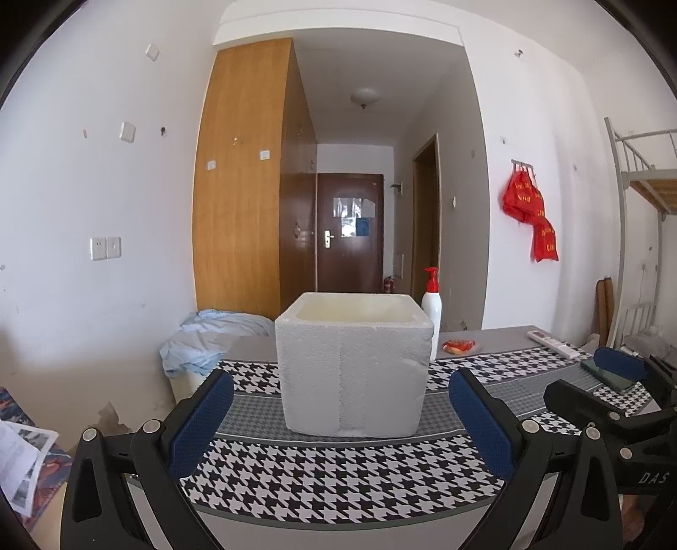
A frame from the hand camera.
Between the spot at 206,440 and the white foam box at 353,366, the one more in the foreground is the spot at 206,440.
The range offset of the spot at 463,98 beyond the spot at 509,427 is 130.9 cm.
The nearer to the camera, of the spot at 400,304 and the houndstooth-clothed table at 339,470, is the houndstooth-clothed table at 339,470.
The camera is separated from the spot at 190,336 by 122.5 cm.
